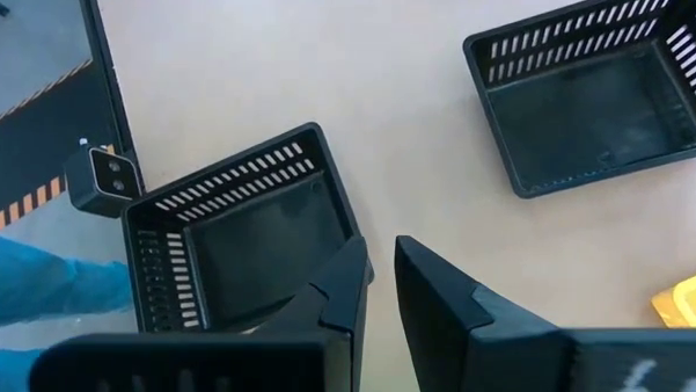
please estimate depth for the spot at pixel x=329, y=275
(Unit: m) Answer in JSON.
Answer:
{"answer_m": 0.078}
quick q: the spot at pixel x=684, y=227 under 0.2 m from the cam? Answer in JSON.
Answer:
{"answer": false}
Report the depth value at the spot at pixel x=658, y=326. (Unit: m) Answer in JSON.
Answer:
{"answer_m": 0.230}
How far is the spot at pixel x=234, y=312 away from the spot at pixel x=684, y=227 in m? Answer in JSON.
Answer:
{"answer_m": 0.322}
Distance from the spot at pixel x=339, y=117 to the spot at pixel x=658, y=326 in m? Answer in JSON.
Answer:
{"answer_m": 0.264}
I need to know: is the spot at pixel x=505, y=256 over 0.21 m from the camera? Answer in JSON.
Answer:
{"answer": true}
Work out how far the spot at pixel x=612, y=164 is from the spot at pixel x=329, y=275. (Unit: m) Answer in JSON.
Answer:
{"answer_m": 0.260}
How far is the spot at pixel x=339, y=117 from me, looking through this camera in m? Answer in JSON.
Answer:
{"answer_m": 0.318}
